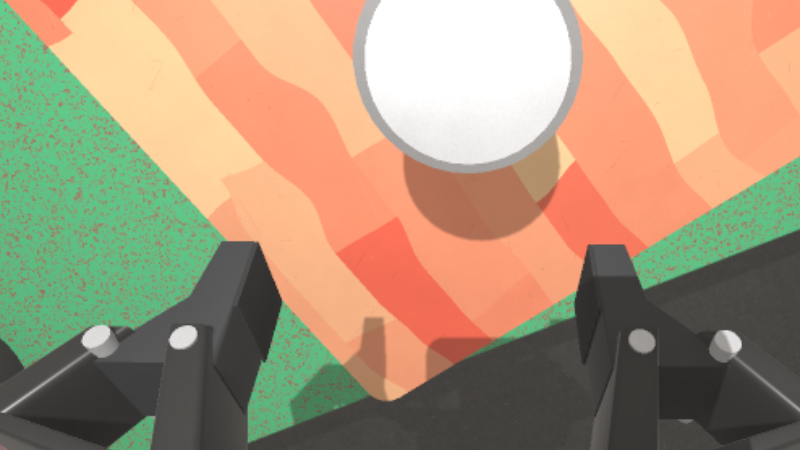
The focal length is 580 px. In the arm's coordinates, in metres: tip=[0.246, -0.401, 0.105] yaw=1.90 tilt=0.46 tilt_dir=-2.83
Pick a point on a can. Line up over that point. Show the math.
Can: pixel (467, 55)
Spot straight below the gripper: (450, 117)
Gap right in the image ≈ 0.009 m
Gap up in the image ≈ 0.042 m
Image right, in the arm's axes = (cos(yaw), sin(yaw)) = (cos(1.90), sin(1.90)) = (-0.323, 0.946)
Image up, in the arm's axes = (-sin(yaw), cos(yaw)) = (-0.946, -0.323)
Move = gap right * image right + gap up * image up = 0.009 * (-0.323, 0.946) + 0.042 * (-0.946, -0.323) = (-0.043, -0.005) m
Target = tip + move = (0.246, -0.401) + (-0.043, -0.005) = (0.203, -0.406) m
Distance to move = sqrt((-0.043)^2 + (-0.005)^2) = 0.043 m
Lined up before the move (within 0.02 m)? 0.043 >= 0.02, so no
